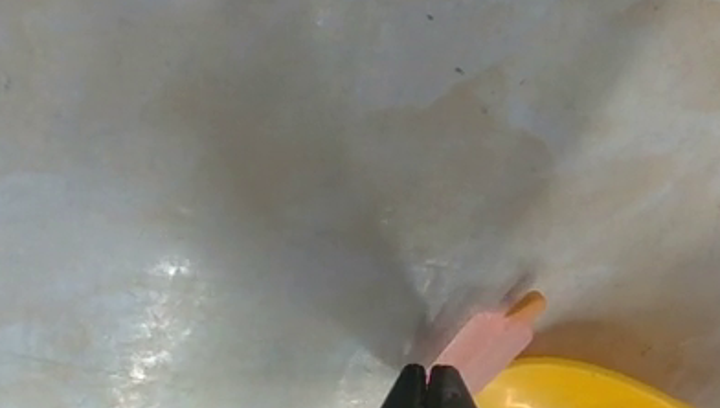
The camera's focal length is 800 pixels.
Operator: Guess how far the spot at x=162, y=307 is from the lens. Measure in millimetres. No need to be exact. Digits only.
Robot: 120
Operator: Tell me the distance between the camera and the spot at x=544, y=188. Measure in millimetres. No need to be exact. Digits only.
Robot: 129
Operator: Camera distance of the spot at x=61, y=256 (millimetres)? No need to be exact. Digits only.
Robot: 108
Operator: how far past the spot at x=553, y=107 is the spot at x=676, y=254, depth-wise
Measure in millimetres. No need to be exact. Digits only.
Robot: 36
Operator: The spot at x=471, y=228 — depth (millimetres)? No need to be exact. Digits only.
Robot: 130
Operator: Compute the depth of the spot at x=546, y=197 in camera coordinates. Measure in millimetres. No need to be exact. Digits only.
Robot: 131
